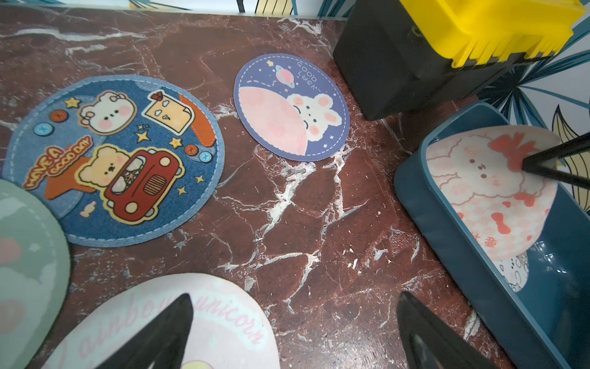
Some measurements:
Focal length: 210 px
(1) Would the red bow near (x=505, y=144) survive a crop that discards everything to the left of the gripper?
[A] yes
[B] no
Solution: A
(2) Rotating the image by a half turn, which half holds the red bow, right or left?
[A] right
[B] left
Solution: B
